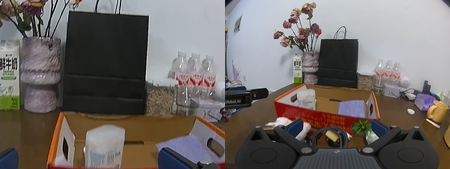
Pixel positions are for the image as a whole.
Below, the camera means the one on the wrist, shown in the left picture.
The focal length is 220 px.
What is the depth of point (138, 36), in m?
0.64
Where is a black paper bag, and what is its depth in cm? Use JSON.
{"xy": [105, 63], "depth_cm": 66.6}
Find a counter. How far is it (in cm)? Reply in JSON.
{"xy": [20, 134], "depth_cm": 52.4}
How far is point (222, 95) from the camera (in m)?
0.73
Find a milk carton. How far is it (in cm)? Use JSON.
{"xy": [8, 75], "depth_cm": 68.3}
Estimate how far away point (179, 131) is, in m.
0.50
